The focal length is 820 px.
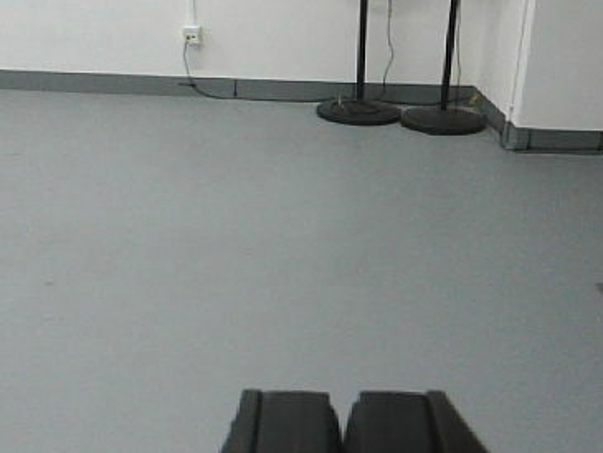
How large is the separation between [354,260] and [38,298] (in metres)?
0.84

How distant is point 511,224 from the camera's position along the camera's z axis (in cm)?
256.8

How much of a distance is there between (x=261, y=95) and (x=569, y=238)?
1.85m

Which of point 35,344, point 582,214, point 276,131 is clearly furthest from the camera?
point 276,131

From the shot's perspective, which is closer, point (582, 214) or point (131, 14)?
point (582, 214)

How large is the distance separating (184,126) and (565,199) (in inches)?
61.82

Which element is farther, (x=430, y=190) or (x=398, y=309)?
(x=430, y=190)

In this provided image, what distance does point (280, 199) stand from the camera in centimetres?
270.9

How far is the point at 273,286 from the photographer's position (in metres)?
2.14

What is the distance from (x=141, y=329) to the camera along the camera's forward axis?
6.344ft

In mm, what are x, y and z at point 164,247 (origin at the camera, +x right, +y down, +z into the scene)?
(-389, 59, 2352)

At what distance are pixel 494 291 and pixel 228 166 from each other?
1218 mm

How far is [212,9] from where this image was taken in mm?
3729

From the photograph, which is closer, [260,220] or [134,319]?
[134,319]

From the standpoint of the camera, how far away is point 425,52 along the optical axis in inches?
148.38

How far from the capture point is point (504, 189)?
2860mm

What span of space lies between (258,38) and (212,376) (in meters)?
2.34

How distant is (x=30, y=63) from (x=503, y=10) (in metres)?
2.12

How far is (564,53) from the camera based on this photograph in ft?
10.19

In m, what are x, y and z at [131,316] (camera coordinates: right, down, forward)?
(-0.407, 0.217, 1.988)

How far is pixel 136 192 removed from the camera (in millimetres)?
2732

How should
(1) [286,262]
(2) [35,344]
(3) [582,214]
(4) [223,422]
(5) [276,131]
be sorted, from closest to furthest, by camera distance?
(4) [223,422]
(2) [35,344]
(1) [286,262]
(3) [582,214]
(5) [276,131]

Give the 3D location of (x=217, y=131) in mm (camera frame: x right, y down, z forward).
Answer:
(-345, -392, 3391)
